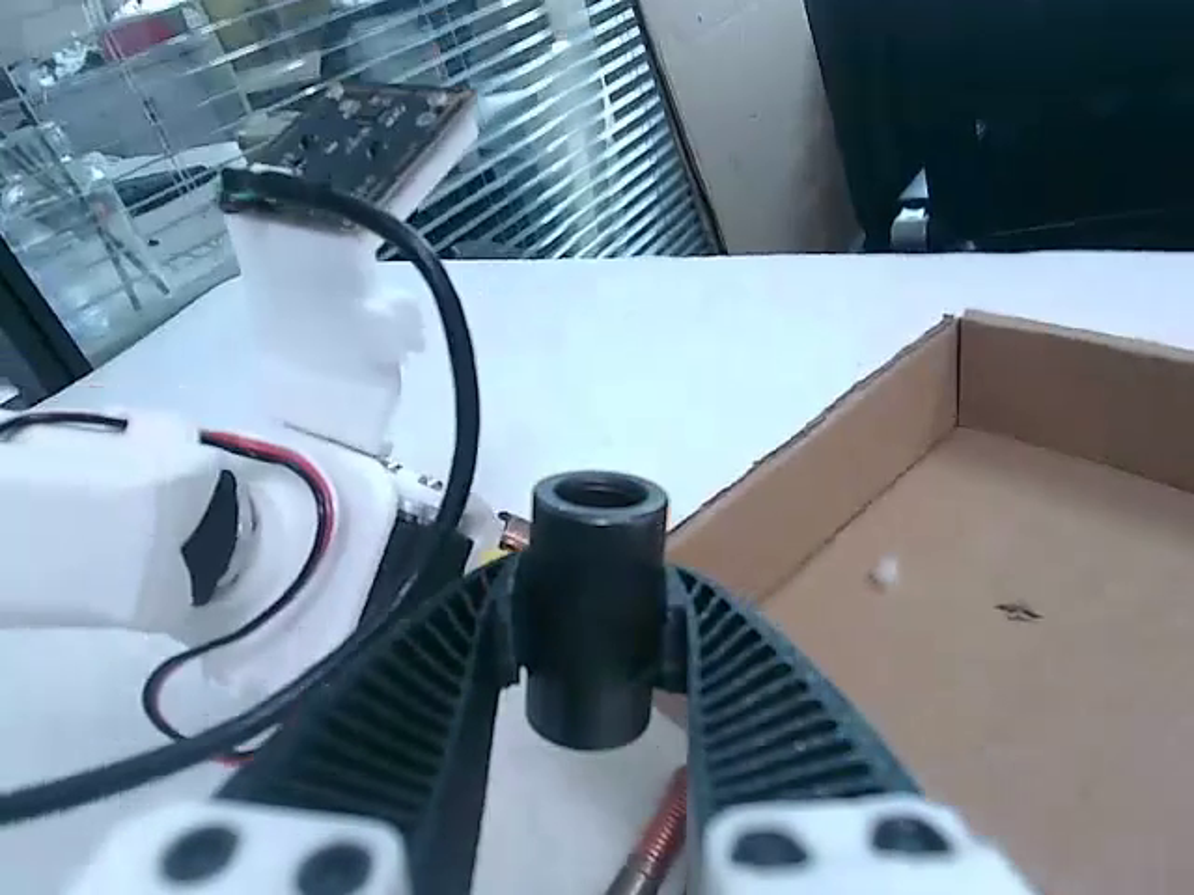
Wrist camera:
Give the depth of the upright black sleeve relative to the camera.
roughly 10.7 centimetres
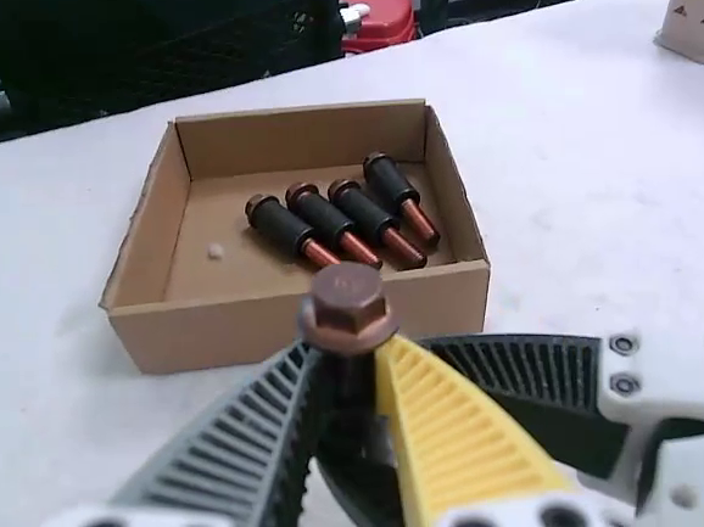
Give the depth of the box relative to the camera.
roughly 25.9 centimetres
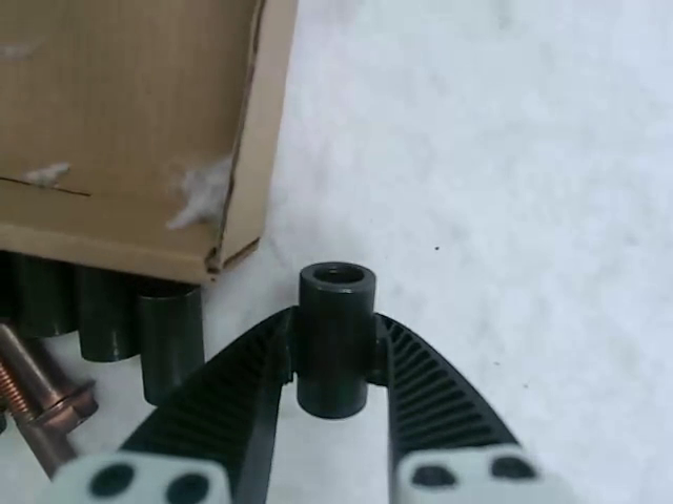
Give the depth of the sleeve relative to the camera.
roughly 10.9 centimetres
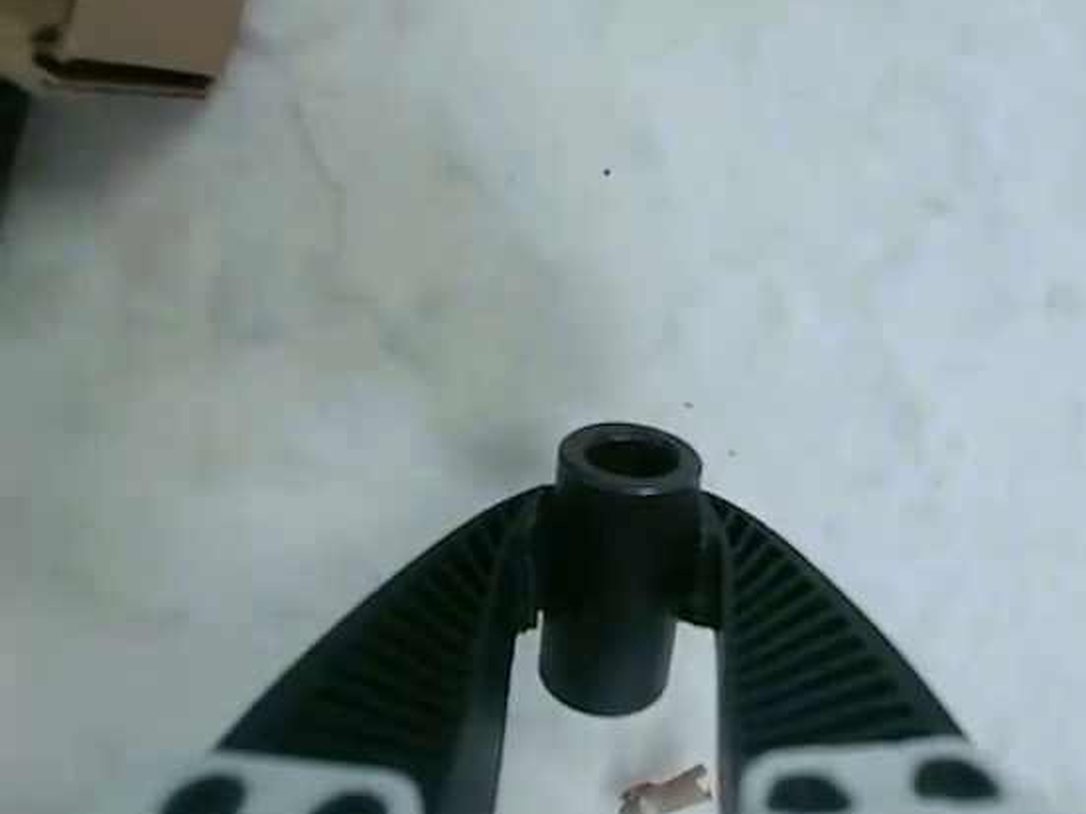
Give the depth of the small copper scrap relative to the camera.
roughly 16.0 centimetres
